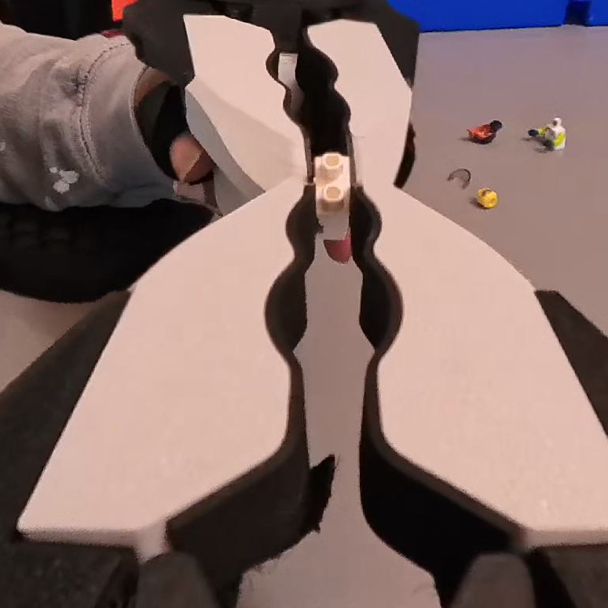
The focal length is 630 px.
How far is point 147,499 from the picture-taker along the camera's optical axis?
70mm

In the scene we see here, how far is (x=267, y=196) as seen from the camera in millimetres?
117

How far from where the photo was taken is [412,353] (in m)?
0.09

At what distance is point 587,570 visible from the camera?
6.2 cm

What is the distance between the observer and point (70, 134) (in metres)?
0.32

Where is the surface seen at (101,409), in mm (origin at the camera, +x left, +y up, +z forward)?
(24, -12, 80)

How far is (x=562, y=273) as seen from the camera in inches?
12.64

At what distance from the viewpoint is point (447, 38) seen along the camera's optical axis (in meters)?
0.57

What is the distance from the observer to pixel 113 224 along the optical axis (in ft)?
1.15

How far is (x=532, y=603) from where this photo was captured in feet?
0.20
